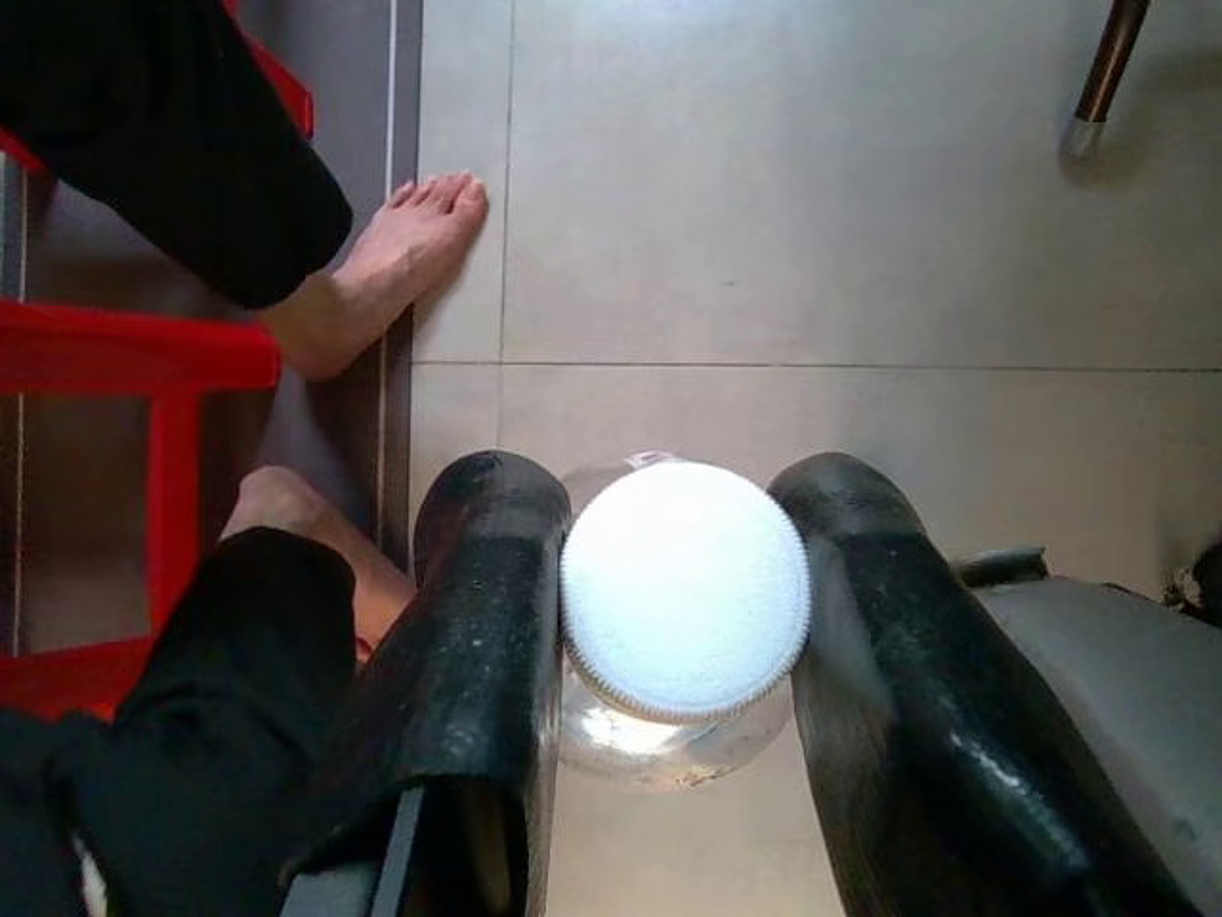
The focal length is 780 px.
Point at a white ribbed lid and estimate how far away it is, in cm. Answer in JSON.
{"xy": [684, 574], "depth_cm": 8.0}
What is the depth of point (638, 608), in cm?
7.9
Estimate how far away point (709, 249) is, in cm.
65.8
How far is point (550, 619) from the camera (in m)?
0.072
